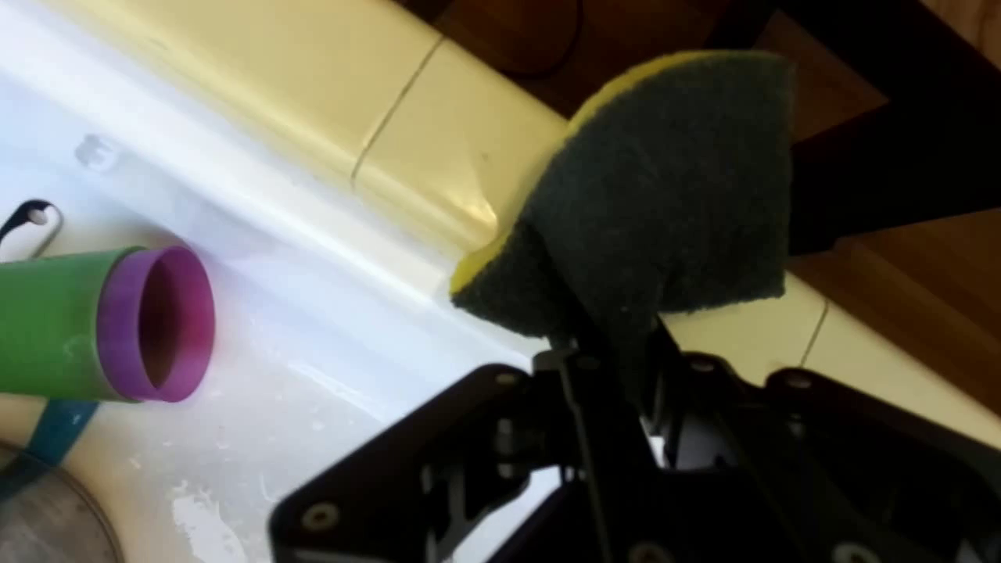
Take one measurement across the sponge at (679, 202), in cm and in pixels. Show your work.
Real size ≈ 6.8 cm
Edge pixels: (591, 317), (786, 65)
Apparent size = sqrt((786 - 591)^2 + (317 - 65)^2) = 319 px
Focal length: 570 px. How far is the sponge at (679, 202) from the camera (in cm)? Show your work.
Depth = focal length * real size / apparent size = 570 * 6.8 / 319 = 12.2 cm
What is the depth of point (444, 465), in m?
0.097
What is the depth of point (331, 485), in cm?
9.0
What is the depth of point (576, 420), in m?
0.100
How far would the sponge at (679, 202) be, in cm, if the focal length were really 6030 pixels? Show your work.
Depth = focal length * real size / apparent size = 6030 * 6.8 / 319 = 128.5 cm
